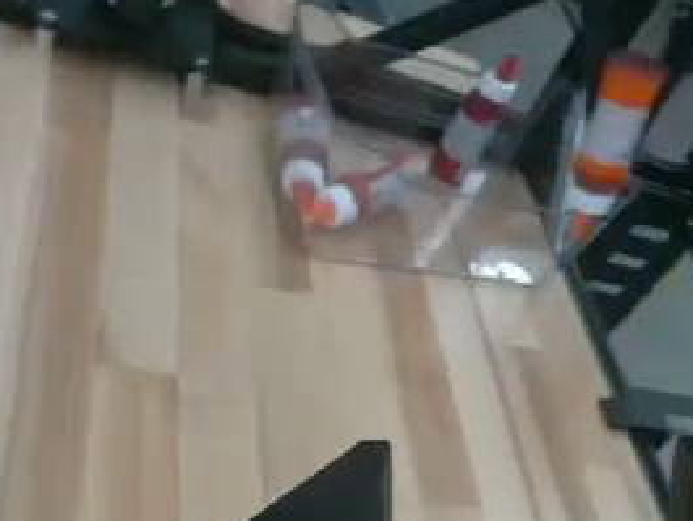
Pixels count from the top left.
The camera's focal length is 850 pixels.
viewer distance to the point at column 98, row 336 (centimeters): 48.1
depth at the point at column 466, row 189 (centimeters): 74.1
camera proximity the point at column 628, row 394 vs the point at column 375, row 77: point at column 628, row 394
the point at column 466, row 189 → the point at column 628, row 394 length (centimeters): 23.0
depth of the point at column 456, row 359 (centimeters): 57.6
farther item, the point at column 273, row 6 vs the point at column 228, row 276: point at column 273, row 6
